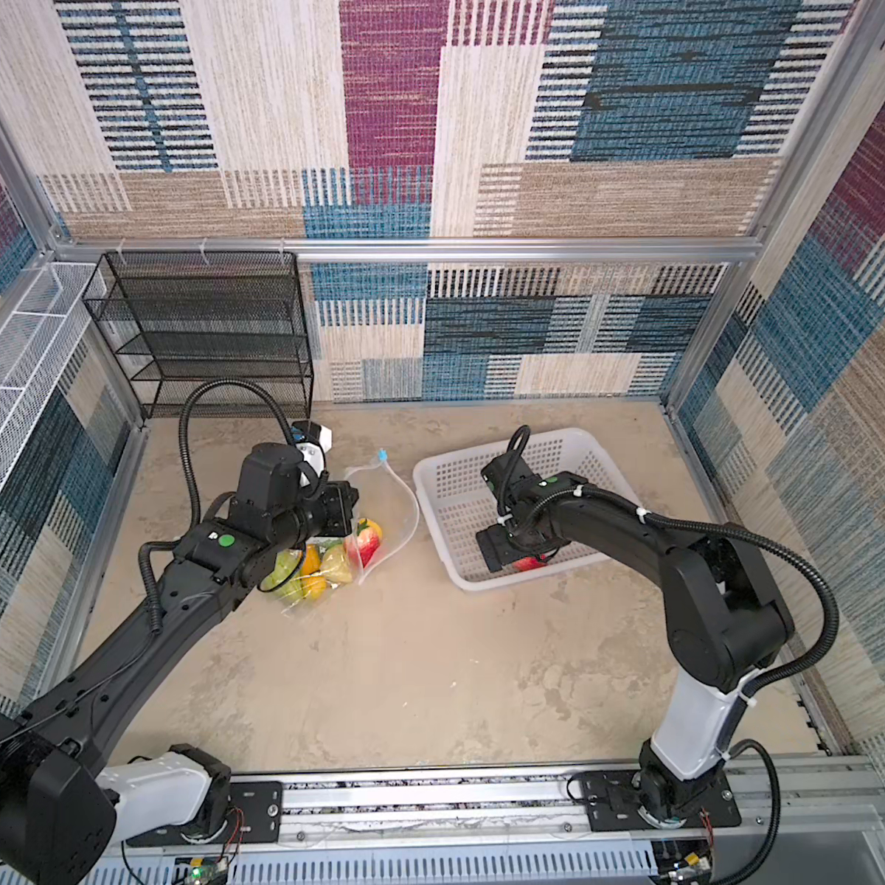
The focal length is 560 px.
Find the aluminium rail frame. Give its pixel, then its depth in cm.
(827, 821), 73.9 cm
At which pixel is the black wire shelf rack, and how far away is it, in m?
(165, 318), 1.084 m
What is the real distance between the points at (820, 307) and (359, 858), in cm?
101.8
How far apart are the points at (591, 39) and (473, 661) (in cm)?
89.3
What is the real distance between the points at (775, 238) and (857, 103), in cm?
20.3
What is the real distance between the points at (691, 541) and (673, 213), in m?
0.668
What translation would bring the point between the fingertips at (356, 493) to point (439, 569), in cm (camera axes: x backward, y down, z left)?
-8.5, 12.4, -12.6
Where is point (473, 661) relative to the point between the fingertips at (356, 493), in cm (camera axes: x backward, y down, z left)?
-9.1, 26.9, -17.9
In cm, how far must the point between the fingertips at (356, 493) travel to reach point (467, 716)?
37.2
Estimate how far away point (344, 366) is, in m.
1.188
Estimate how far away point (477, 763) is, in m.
0.798
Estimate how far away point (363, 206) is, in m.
0.922
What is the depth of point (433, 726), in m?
0.824
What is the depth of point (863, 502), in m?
0.775
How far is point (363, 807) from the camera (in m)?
0.769
